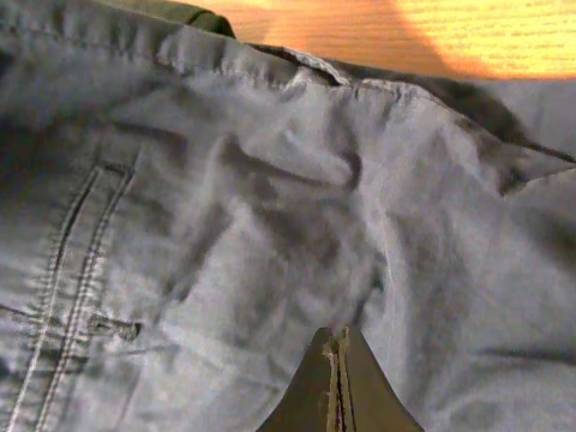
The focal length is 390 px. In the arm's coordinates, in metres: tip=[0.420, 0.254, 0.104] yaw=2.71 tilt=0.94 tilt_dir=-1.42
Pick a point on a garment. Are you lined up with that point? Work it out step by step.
Garment: at (227, 193)
Going straight down, the gripper lands at: (476, 350)
Error right in the picture ≈ -0.117 m
Error up in the picture ≈ 0.085 m
Picture right, in the arm's axes = (cos(yaw), sin(yaw)) = (cos(2.71), sin(2.71)) = (-0.908, 0.418)
Picture up, in the arm's axes = (-sin(yaw), cos(yaw)) = (-0.418, -0.908)
Move = error right * picture right + error up * picture up = -0.117 * (-0.908, 0.418) + 0.085 * (-0.418, -0.908) = (0.071, -0.126) m
New position = tip + move = (0.420, 0.254) + (0.071, -0.126) = (0.491, 0.128) m
Length of the move = sqrt(0.071^2 + (-0.126)^2) = 0.145 m
Lined up (within 0.02 m)? 0.145 >= 0.02, so no
